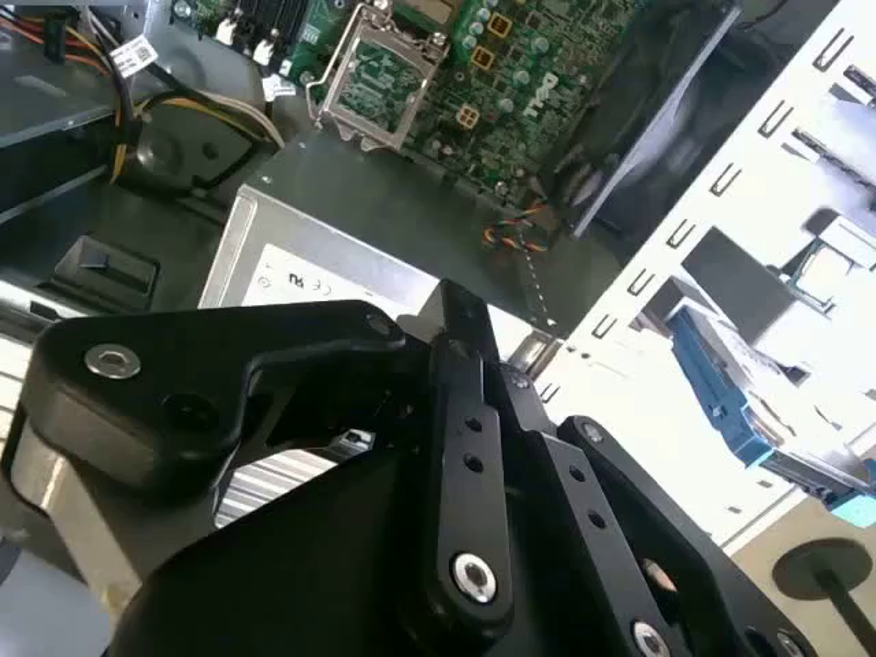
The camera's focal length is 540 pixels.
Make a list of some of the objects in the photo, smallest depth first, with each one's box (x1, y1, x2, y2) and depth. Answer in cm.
1. green motherboard: [279, 0, 650, 209]; 30.8 cm
2. black round stand: [772, 538, 876, 657]; 184.2 cm

